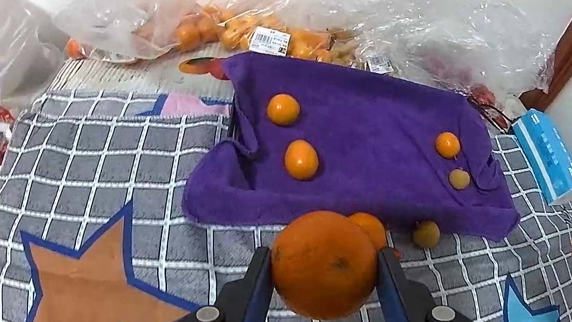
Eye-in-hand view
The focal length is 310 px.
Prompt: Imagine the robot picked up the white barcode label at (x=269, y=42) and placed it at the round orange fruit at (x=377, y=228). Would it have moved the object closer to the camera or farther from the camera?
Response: Closer

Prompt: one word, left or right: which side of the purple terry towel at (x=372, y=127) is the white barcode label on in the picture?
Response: Left

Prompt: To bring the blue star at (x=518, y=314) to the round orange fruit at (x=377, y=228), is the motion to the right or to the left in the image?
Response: Left

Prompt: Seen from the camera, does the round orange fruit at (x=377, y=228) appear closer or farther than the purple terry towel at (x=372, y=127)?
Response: Closer

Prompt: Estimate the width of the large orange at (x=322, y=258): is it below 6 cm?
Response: Yep

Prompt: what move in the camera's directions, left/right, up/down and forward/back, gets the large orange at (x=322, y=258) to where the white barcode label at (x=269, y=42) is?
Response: Left by 7.5 cm, then up by 21.5 cm, then forward by 28.9 cm

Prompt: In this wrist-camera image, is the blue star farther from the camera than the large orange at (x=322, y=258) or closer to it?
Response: Farther

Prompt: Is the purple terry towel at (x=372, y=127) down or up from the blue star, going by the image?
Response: Up

